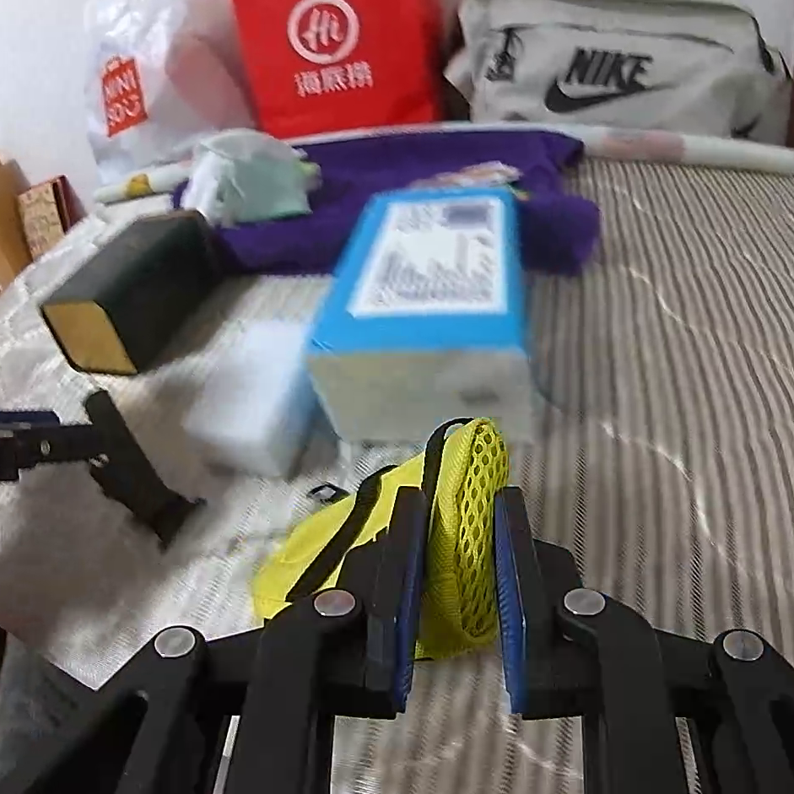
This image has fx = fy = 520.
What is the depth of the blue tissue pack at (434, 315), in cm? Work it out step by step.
Physical span ≈ 8.6 cm
Edge pixels: (318, 316), (524, 315)
Span in pixels = √((524 - 318)² + (316 - 315)²) = 206 px
Distance = focal length × physical span / span in pixels = 520 × 8.6 / 206 = 21.7 cm
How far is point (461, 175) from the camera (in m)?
0.406
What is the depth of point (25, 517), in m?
0.211
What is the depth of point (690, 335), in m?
0.274
